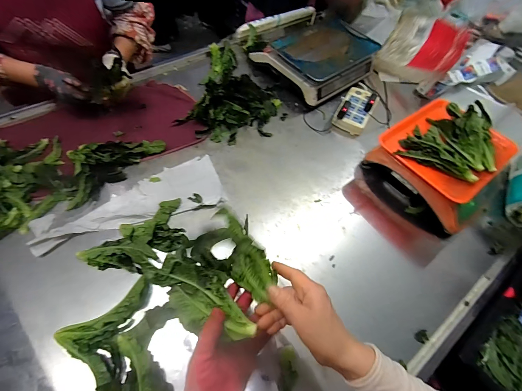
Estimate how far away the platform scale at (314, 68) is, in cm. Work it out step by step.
Edge pixels: (248, 56), (379, 45)
True span ≈ 45.1 cm
Span in pixels = √((379 − 248)² + (56 − 45)²) = 131 px
Focal length ≈ 270 px
Depth = focal length × true span ÷ span in pixels = 270 × 45.1 ÷ 131 = 93.0 cm
